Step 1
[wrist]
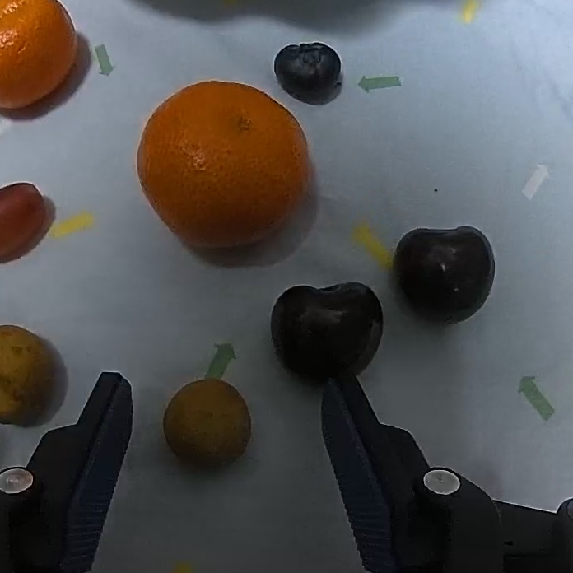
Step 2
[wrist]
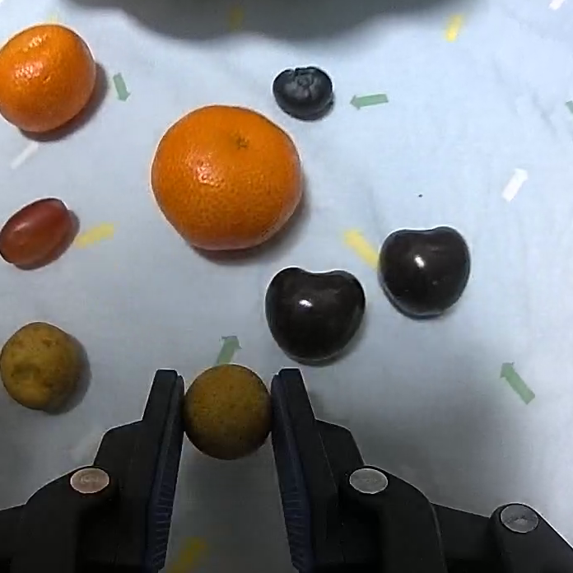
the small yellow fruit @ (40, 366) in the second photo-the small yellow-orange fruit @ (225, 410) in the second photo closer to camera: The small yellow-orange fruit
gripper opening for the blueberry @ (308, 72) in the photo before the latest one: 2.2 centimetres
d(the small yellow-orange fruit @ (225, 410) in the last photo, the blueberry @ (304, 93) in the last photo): 11.9 centimetres
